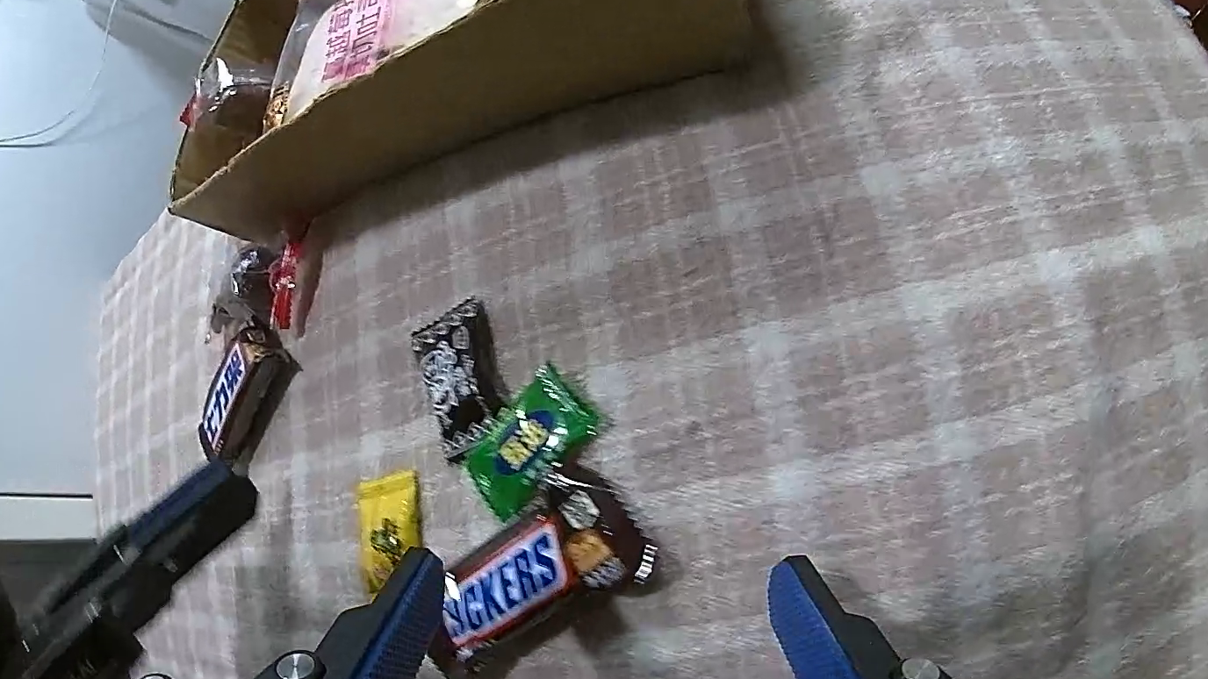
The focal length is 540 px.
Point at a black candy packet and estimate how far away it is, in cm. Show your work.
Location: (453, 348)
Edges: (426, 390), (496, 368)
Apparent span = sqrt((496 - 426)^2 + (390 - 368)^2) = 73 px
True span ≈ 2.4 cm
Distance = focal length * true span / apparent span = 540 * 2.4 / 73 = 17.8 cm
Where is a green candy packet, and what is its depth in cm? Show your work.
Location: (550, 420)
Edges: (498, 415), (551, 466)
Apparent span = sqrt((551 - 498)^2 + (466 - 415)^2) = 74 px
True span ≈ 2.3 cm
Distance = focal length * true span / apparent span = 540 * 2.3 / 74 = 16.8 cm
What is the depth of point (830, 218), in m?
0.137
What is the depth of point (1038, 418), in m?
0.110
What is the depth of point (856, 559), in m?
0.127
